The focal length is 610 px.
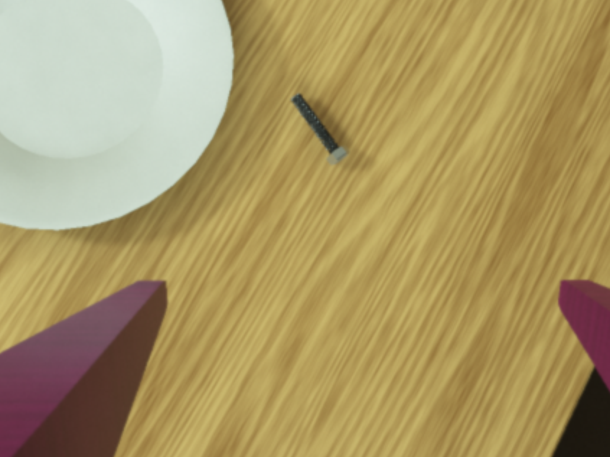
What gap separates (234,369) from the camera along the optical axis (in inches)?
10.43

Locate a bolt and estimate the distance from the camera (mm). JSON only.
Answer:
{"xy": [320, 130], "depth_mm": 269}

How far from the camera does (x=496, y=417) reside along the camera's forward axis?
0.267 metres

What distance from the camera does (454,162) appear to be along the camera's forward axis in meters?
0.277

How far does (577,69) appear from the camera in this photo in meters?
0.283

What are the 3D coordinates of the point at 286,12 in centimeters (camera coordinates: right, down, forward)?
(-0.9, -10.1, 28.1)

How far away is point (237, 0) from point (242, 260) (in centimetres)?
12.0

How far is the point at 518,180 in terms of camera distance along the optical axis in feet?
0.908

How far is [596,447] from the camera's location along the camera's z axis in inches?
34.09

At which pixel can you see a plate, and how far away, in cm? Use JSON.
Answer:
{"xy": [58, 67], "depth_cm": 27.1}

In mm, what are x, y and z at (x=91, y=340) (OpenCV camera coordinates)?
(-28, 15, 83)

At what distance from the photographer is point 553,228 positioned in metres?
0.275

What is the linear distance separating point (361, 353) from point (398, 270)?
39 mm

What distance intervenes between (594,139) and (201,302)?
0.636 feet

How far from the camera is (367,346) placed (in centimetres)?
26.8
